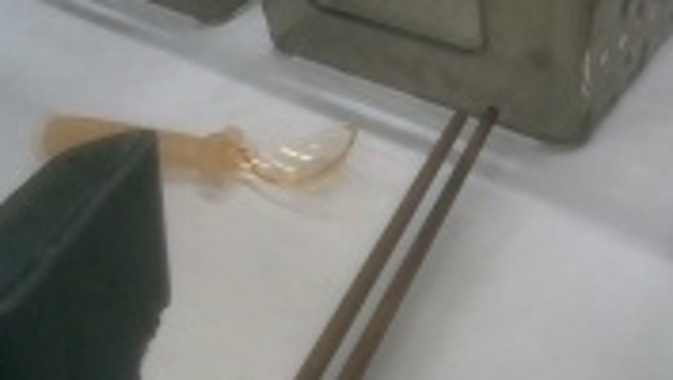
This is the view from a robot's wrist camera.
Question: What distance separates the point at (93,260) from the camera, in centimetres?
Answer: Maybe 8 cm.

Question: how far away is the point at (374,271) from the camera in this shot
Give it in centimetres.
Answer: It's roughly 26 cm from the lens.

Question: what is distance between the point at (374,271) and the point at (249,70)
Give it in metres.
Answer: They're about 0.14 m apart.

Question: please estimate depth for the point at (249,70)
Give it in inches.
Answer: 14 in, roughly.

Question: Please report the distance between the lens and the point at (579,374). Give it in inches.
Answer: That's 9 in.

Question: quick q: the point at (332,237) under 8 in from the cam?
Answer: No

